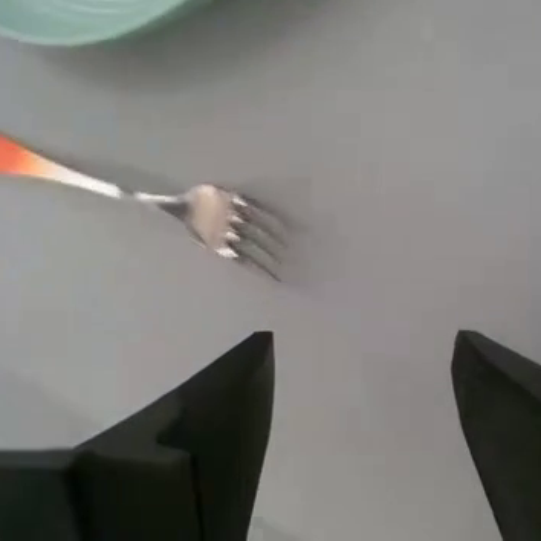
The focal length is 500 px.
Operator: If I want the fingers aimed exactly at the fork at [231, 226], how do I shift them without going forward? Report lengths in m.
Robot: 0.045 meters to the left, 0.002 meters up
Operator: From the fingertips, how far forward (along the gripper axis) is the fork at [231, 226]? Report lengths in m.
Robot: 0.092 meters
